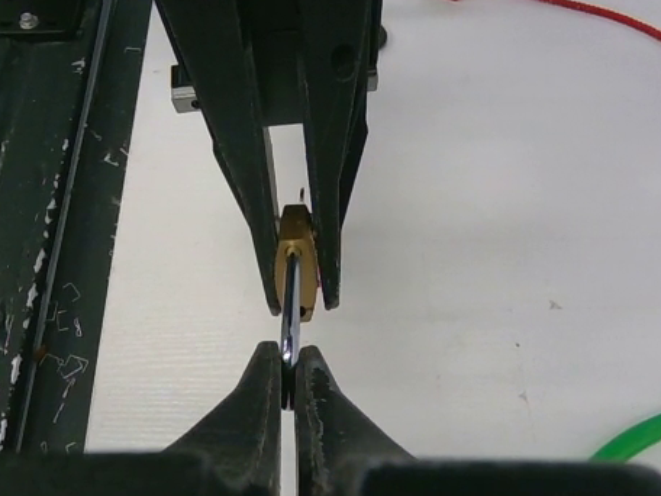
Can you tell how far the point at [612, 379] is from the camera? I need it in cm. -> 31.9 cm
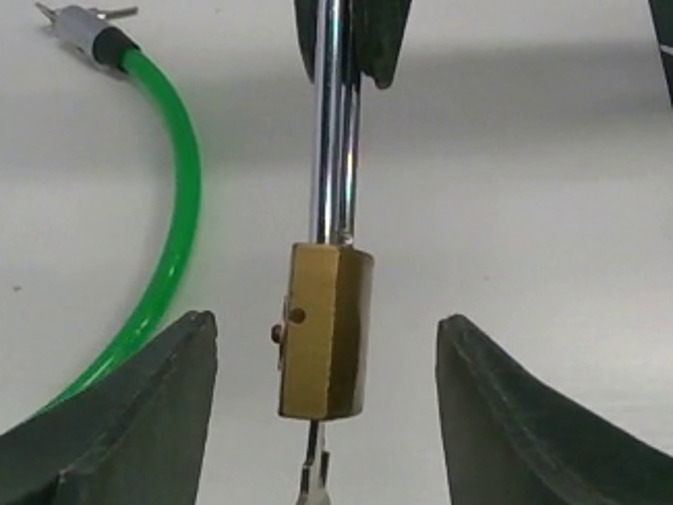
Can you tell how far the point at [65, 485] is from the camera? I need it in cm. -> 7.3 cm
